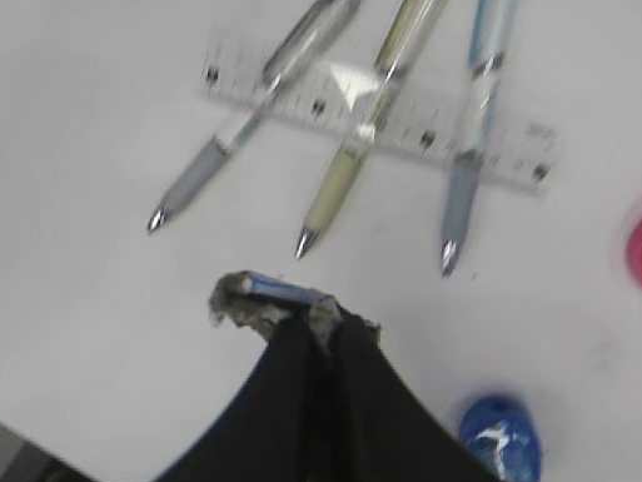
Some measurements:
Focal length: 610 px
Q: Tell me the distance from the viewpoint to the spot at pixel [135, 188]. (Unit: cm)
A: around 30.3 centimetres
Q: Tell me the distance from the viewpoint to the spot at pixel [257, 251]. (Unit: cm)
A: around 30.1 centimetres
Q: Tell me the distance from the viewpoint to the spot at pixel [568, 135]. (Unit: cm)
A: around 26.9 centimetres
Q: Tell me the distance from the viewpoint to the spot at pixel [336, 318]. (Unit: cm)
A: around 11.5 centimetres
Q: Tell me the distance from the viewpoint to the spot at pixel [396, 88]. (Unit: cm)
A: around 27.3 centimetres
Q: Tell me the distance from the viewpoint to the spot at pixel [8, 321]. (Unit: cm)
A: around 33.0 centimetres
